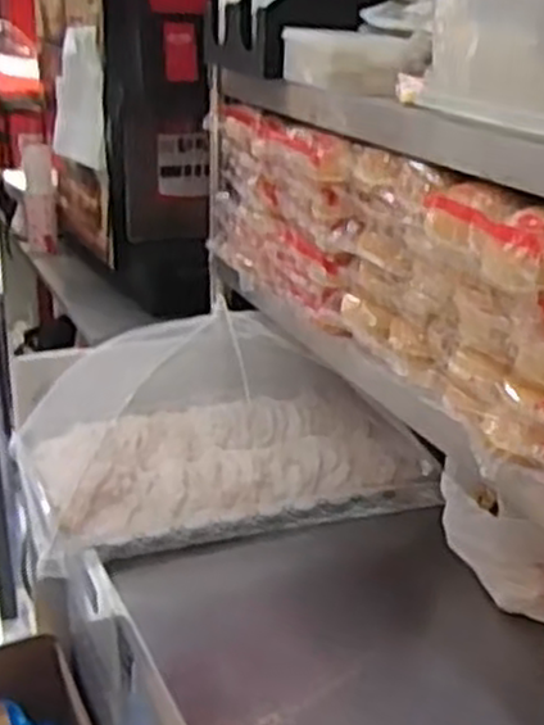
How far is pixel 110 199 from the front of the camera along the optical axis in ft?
5.764

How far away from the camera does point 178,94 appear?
163.6 cm

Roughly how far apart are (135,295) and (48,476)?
405 millimetres

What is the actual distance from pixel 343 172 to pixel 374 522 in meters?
0.511

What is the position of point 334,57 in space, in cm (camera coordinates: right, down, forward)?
(7.4, -35.7, 114.4)

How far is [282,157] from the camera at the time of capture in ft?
3.945

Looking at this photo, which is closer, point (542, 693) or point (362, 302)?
point (542, 693)

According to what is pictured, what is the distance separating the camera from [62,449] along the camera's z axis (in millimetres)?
1445

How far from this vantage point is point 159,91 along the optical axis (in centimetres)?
162.1

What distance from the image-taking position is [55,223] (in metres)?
2.118

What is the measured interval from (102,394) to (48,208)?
2.656ft

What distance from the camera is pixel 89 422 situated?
1.433 metres

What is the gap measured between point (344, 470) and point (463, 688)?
439mm

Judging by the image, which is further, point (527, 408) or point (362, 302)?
point (362, 302)

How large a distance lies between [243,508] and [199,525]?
6.9 cm

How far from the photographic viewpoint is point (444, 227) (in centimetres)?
88.7

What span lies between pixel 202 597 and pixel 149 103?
857 millimetres

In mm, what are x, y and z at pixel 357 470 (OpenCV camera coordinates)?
(125, 160, 1380)

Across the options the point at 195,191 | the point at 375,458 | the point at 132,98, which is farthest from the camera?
the point at 195,191

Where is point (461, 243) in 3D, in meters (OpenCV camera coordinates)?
(0.169, -0.105, 0.850)

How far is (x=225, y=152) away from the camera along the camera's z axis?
1412 mm

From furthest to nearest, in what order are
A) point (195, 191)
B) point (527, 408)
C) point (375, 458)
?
point (195, 191), point (375, 458), point (527, 408)

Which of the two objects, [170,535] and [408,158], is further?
[170,535]
